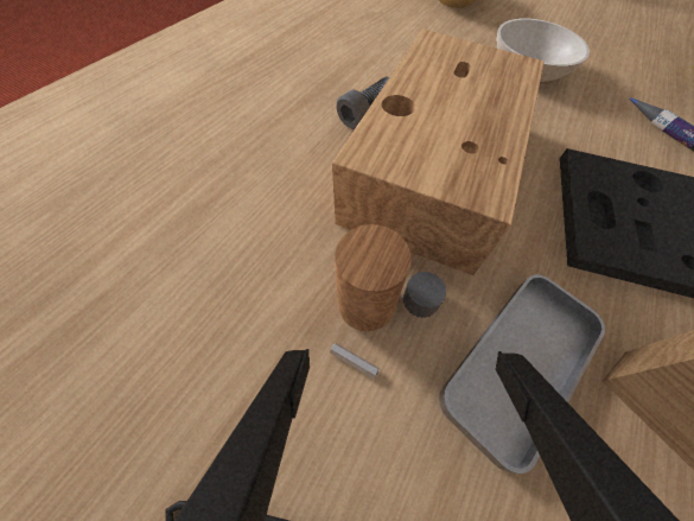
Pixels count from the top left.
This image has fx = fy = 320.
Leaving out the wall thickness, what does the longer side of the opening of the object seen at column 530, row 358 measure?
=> approx. 4.3 inches
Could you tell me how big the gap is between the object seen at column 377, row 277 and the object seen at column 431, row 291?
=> approx. 0.2 inches
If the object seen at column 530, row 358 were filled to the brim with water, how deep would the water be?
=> approx. 0.4 inches
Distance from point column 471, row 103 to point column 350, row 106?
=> approx. 4.1 inches
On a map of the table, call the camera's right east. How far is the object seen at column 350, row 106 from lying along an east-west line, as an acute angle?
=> approx. 47°
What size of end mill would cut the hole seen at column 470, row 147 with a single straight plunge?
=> approx. 0.4 inches
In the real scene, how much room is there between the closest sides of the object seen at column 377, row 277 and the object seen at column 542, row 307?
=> approx. 1.9 inches
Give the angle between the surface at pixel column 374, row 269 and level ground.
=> approx. 0°
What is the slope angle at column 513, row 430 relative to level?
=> approx. 0°
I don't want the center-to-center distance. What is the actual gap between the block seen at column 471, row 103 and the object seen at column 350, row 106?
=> approx. 0.3 inches
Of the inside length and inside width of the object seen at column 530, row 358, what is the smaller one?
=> approx. 2.0 inches
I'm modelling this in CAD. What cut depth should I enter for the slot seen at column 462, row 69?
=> approx. 0.3 inches
